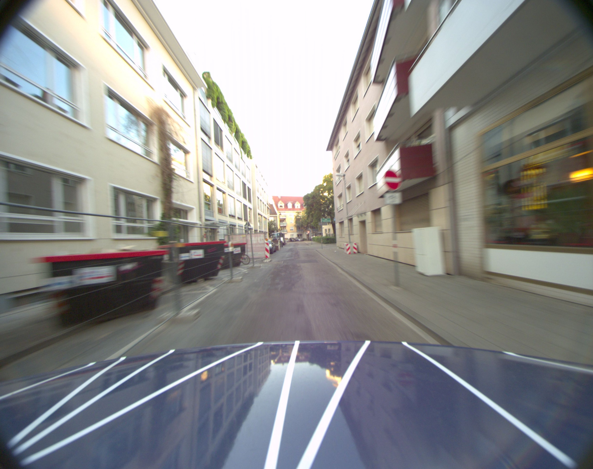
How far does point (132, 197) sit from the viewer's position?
9408 millimetres

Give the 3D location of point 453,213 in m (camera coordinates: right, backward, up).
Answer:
(4.45, -5.94, 0.66)

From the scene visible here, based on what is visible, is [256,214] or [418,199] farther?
[256,214]

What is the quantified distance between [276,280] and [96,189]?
7.28 m

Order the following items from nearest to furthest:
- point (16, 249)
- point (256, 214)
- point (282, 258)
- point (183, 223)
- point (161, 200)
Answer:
point (16, 249) → point (161, 200) → point (183, 223) → point (282, 258) → point (256, 214)

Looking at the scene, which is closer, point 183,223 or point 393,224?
point 393,224

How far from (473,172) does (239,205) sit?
24060 millimetres

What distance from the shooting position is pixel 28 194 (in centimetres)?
736

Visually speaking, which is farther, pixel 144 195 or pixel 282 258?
pixel 282 258

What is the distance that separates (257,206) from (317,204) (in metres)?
11.1

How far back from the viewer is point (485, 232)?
5.10 metres

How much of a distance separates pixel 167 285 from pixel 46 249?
4543 millimetres

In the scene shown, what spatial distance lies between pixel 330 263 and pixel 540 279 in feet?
29.9

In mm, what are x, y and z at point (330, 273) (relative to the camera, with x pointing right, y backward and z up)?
(1462, -9298, -1631)

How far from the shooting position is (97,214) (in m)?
7.50

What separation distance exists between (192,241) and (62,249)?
321 inches

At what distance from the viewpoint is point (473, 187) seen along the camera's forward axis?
17.5 feet

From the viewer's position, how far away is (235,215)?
24.4 m

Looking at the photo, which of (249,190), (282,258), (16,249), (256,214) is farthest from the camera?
(256,214)

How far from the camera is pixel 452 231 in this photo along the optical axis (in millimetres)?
5978

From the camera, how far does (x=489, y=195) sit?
16.9 feet

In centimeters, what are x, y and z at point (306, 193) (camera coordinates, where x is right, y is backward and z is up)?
(185, -4137, 858)

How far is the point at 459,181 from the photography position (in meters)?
5.82
